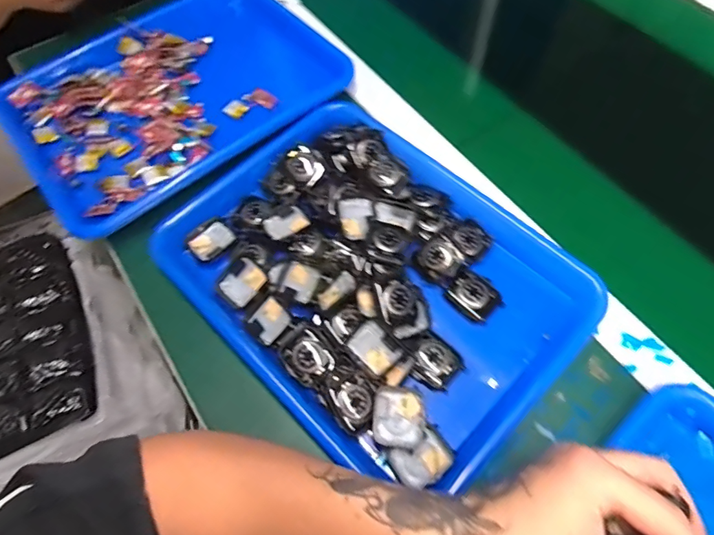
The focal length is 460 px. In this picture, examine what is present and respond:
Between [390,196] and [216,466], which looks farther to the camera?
[390,196]

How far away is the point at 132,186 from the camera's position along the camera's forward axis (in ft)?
1.50

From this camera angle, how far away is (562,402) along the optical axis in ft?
1.17

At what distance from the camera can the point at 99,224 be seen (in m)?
0.42

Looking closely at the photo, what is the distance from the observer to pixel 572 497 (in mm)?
223

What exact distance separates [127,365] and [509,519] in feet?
1.57

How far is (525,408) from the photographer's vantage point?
0.34 m

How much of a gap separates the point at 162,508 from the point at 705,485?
0.37 m

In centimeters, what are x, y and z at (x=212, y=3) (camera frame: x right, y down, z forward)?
(-17.4, -31.8, 55.5)

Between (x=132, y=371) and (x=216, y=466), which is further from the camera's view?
(x=132, y=371)

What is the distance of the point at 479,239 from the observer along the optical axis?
1.340ft

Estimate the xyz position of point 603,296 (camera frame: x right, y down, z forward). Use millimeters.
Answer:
(195, 23, 365)

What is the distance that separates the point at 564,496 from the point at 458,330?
0.552 ft

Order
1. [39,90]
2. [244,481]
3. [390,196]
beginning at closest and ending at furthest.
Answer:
[244,481] < [390,196] < [39,90]

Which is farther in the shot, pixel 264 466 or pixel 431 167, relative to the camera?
pixel 431 167

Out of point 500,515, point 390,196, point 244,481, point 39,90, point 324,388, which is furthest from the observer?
point 39,90

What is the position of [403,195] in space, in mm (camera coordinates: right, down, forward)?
(43, -66, 425)

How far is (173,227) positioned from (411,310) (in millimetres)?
227

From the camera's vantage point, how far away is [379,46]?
2.347 feet

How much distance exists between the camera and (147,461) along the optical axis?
29.6 cm

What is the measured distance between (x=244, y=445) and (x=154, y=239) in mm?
205

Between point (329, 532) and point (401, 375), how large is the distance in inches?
5.02

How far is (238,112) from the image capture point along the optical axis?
0.50 meters
